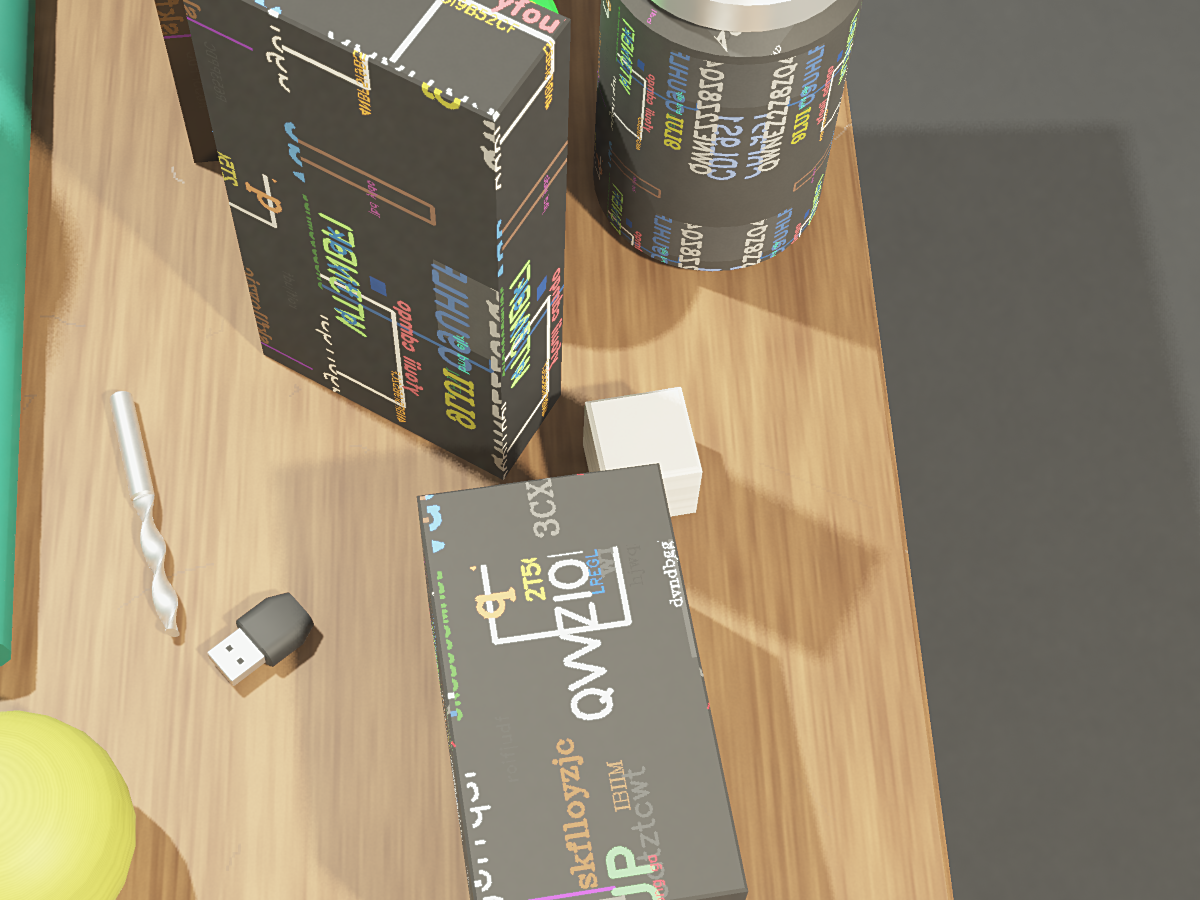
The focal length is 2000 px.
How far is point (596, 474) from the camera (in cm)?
53.6
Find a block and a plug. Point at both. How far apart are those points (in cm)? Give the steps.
Block: pixel (646, 441), depth ≈ 59.5 cm
Plug: pixel (262, 637), depth ≈ 58.2 cm
Gap in the image plane ≈ 12.6 cm
Depth gap = 59.5 - 58.2 = 1.3 cm
Distance = sqrt(gap in the image plane^2 + depth gap^2) = sqrt(12.6^2 + 1.3^2) = 12.7 cm
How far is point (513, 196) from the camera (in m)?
0.50
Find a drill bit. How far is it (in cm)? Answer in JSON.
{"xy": [144, 505], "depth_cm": 60.6}
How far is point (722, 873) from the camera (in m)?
0.48
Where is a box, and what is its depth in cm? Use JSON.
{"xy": [401, 202], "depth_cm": 51.4}
